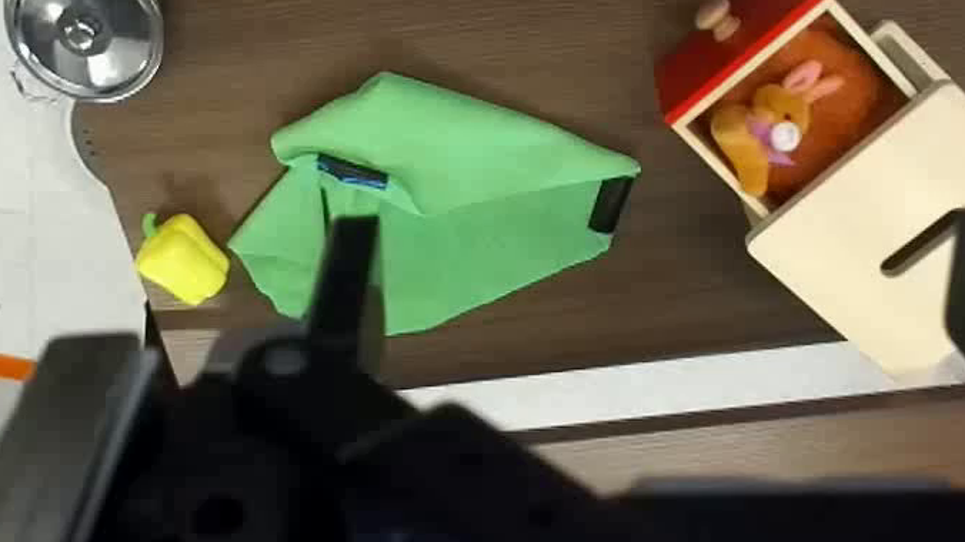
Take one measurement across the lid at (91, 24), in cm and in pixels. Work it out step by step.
Real size ≈ 9.0 cm
Edges: (6, 24), (162, 24)
Size in pixels = 162 - 6 = 156 px
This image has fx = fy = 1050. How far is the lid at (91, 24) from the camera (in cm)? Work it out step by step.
Depth = focal length × real size / size in pixels = 1050 × 9.0 / 156 = 60.6 cm
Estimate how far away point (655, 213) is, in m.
0.73
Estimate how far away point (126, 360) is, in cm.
10.7
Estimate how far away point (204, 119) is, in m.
0.71
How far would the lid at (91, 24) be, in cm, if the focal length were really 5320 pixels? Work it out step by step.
Depth = focal length × real size / size in pixels = 5320 × 9.0 / 156 = 306.9 cm
